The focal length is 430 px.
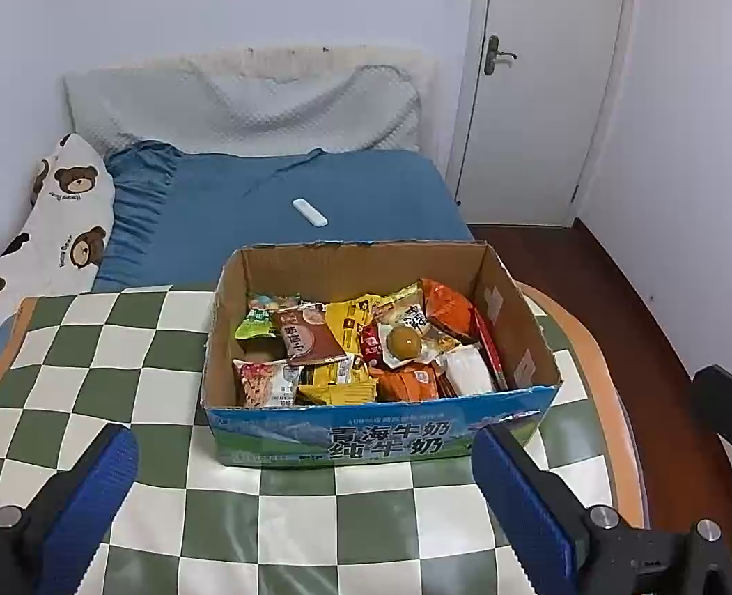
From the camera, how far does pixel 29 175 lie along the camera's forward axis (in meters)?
1.063

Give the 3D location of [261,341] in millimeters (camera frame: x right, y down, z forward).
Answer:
(-126, 53, 507)

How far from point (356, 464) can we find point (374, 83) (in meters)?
1.453

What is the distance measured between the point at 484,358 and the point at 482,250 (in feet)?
0.481

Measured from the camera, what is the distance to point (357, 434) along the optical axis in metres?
0.359

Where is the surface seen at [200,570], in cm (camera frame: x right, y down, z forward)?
(-14.2, 25.3, 31.5)

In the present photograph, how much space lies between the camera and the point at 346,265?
528 mm

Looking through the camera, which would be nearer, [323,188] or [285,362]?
[285,362]

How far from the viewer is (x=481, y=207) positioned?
2062 millimetres

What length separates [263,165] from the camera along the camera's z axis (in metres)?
1.478

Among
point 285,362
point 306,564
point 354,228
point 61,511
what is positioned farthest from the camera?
point 354,228

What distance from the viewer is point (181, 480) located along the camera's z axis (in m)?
0.369

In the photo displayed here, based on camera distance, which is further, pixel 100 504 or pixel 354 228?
pixel 354 228

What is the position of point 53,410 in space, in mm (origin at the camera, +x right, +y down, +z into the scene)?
(-353, 133, 384)

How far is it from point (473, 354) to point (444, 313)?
0.062 meters

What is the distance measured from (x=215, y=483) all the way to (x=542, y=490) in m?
0.372

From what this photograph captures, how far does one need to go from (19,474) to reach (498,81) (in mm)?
1951

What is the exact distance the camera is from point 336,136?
1.587 m

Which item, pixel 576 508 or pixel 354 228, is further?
pixel 354 228

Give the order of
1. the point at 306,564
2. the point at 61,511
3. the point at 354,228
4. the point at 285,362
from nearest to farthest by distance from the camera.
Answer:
the point at 61,511 → the point at 306,564 → the point at 285,362 → the point at 354,228

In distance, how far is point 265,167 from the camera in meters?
1.471

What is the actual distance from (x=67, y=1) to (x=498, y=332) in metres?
1.754

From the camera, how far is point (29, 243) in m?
0.944
